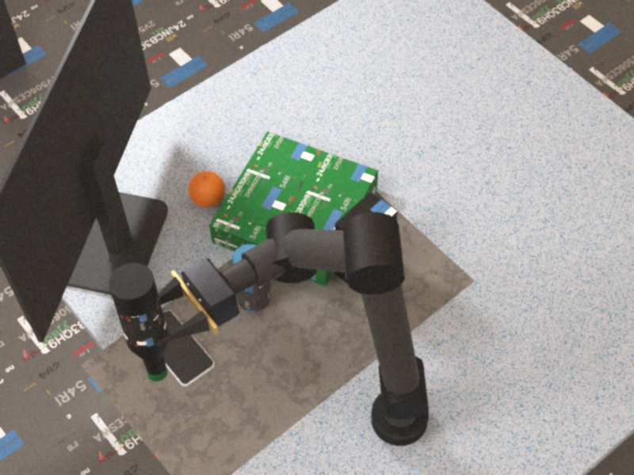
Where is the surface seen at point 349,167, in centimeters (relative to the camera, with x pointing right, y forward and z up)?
(6.3, 204.7, 13.3)

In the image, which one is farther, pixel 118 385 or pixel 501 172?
pixel 501 172

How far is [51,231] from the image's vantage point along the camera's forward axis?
1.730 metres

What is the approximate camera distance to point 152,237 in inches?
79.87

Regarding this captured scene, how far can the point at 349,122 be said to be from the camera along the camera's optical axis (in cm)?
218.6

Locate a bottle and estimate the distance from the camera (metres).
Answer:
(140, 315), 1.438 metres

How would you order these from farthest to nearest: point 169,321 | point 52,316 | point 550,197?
point 550,197 → point 169,321 → point 52,316

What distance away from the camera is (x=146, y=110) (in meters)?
3.113

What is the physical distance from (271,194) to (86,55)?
454mm

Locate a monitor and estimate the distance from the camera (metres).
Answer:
(79, 172), 1.799 metres

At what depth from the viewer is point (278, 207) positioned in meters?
1.999

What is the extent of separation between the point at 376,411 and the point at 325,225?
369 millimetres

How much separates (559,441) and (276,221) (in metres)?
0.631

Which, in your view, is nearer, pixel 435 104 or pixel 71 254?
pixel 71 254

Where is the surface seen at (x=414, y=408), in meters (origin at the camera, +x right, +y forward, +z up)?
(0.153, 1.693, -0.268)

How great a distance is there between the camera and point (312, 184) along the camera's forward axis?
202.7cm

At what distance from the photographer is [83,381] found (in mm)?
2644

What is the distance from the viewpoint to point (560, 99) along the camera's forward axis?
7.253 feet

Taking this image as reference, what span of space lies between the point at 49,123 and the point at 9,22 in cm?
155.9
